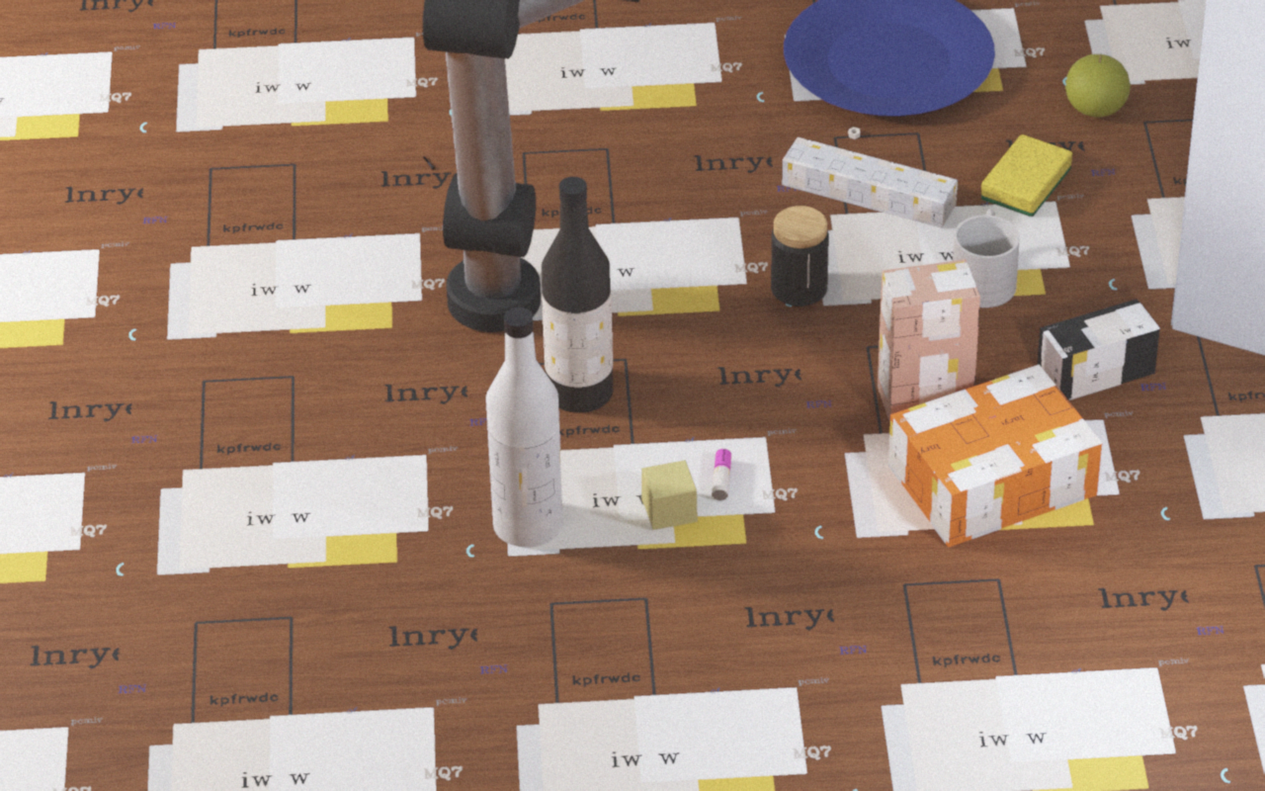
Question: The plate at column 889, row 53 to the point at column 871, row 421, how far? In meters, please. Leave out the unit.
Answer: 0.66

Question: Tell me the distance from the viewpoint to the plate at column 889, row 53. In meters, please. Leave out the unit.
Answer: 4.76

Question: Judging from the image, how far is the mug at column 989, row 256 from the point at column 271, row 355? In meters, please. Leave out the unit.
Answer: 0.83

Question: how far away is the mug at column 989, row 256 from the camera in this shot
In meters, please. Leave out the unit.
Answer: 4.37

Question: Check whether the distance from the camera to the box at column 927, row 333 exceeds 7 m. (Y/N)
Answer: N

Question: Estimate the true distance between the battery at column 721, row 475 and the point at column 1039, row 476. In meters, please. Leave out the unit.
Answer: 0.35

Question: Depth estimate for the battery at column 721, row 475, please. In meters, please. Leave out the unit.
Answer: 4.20

